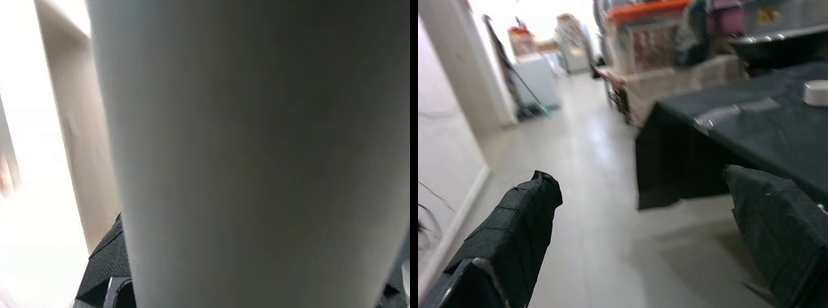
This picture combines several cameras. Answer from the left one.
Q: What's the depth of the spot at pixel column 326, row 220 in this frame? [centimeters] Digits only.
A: 5.1
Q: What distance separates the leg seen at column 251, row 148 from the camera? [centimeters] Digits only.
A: 4.8
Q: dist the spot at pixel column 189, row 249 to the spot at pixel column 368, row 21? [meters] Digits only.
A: 0.044
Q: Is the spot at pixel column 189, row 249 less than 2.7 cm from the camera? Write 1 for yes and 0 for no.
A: 0
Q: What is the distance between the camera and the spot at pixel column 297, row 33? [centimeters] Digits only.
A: 4.4
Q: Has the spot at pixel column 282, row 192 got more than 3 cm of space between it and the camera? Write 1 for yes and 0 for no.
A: 1
